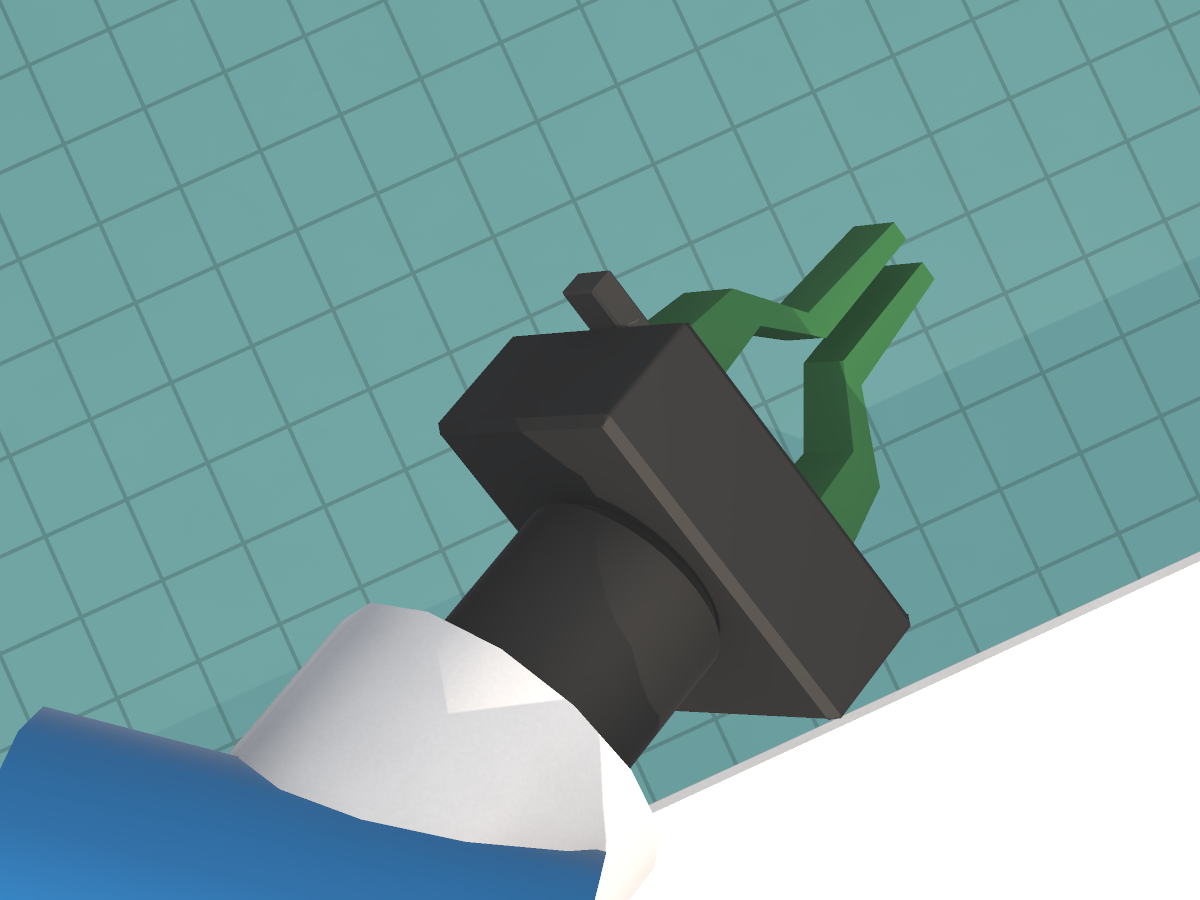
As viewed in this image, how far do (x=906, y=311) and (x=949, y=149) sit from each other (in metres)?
0.860

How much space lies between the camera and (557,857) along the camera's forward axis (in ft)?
2.069

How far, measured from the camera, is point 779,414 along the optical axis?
5.125ft

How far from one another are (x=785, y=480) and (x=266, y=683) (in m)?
0.895

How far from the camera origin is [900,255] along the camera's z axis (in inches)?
61.74

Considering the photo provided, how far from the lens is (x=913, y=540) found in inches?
61.31

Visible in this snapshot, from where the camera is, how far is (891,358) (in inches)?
61.59

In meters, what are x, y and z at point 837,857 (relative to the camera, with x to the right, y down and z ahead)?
(0.054, 0.093, 0.862)

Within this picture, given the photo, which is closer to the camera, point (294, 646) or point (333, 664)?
point (333, 664)

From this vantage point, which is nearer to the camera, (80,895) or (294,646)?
(80,895)

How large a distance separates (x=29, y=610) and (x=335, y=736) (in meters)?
0.940

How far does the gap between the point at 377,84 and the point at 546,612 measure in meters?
0.935

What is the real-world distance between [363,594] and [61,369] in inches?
6.14

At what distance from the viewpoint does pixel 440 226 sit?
1.569m

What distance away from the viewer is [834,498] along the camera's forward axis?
0.708 m

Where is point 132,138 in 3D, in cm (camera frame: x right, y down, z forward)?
(-19.4, -12.9, 157.3)

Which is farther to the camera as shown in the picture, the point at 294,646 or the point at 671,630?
the point at 294,646

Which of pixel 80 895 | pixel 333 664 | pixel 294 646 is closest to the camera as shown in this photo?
pixel 80 895

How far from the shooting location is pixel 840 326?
72.5 centimetres

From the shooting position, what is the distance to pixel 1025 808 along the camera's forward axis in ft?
2.832

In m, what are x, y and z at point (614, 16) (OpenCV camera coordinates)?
(0.006, -0.180, 1.578)

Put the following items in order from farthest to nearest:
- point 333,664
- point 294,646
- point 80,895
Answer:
point 294,646 → point 333,664 → point 80,895

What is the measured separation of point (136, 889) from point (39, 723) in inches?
1.69
